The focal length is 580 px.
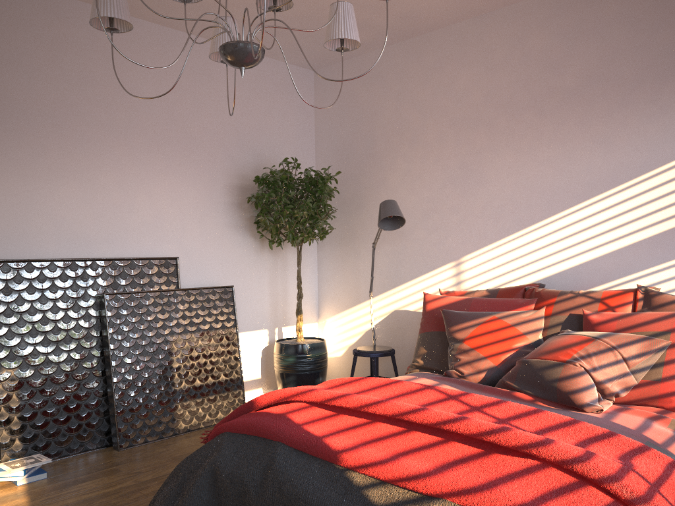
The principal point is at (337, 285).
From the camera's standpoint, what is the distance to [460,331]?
11.2ft

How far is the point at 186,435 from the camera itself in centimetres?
406

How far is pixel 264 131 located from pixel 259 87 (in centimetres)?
35

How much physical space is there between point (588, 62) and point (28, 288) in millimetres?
3705

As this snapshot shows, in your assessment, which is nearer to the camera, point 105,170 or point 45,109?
point 45,109

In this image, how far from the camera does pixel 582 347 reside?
280 cm

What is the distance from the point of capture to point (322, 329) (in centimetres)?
539

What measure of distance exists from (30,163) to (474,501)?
3264 mm

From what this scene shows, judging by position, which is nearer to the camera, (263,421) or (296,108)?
(263,421)

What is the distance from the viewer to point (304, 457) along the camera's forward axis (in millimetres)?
2293

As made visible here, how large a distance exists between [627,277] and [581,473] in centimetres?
213

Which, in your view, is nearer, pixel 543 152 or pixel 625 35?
pixel 625 35

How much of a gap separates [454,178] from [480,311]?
1.19 m

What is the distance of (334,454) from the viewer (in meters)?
2.19

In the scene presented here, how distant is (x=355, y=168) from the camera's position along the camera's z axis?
16.4 ft

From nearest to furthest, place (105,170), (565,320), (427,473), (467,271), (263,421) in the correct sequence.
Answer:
(427,473) → (263,421) → (565,320) → (105,170) → (467,271)

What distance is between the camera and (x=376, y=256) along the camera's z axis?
490 centimetres

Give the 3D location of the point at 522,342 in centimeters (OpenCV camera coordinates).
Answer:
(104, 32, 327)

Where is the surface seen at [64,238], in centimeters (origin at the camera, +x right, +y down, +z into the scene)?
(-176, -30, 375)

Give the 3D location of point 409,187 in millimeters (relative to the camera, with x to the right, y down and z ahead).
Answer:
(572, -774, 4624)

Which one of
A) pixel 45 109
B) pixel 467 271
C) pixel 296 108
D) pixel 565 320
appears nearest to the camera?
pixel 565 320

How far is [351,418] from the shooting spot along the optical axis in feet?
8.05

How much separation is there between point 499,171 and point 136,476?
305 centimetres
